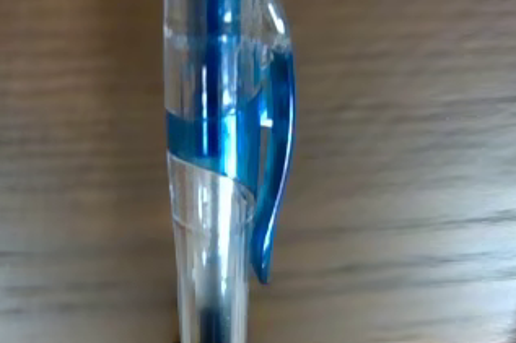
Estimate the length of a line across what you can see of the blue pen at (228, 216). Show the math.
Actual size ≈ 1.5 cm
Endpoints: (174, 218), (276, 216)
Apparent size = sqrt((276 - 174)^2 + (218 - 216)^2) = 102 px
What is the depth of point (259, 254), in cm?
8.3
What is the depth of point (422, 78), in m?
0.074
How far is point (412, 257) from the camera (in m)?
0.089
